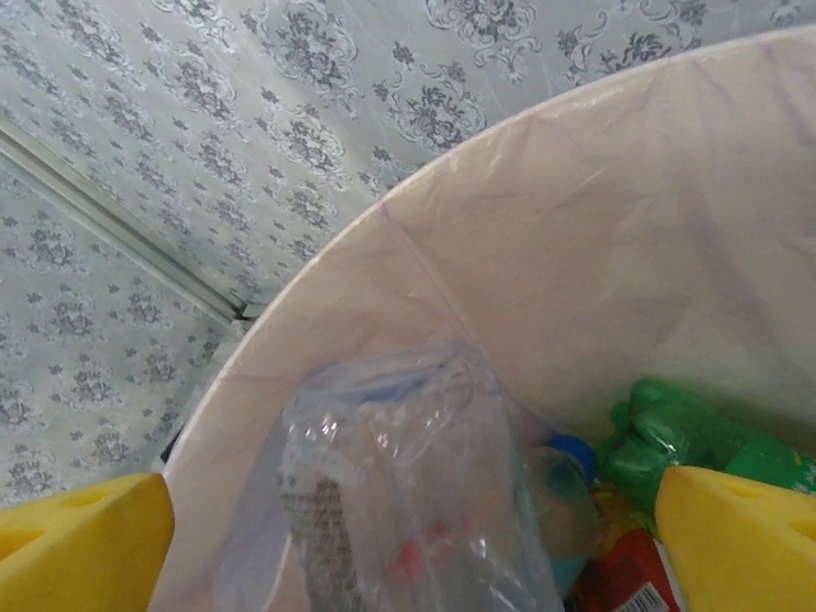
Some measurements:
**Suppose the robot picks up the blue-capped bottle at pixel (569,477), then the green bottle at pixel (695,448). Which way does its hand move between the picks, left or right?**
right

**If a cursor that belongs on the green bottle at pixel (695,448) sat on the blue-capped bottle at pixel (569,477) instead, which way would it be off, right or left?**
left

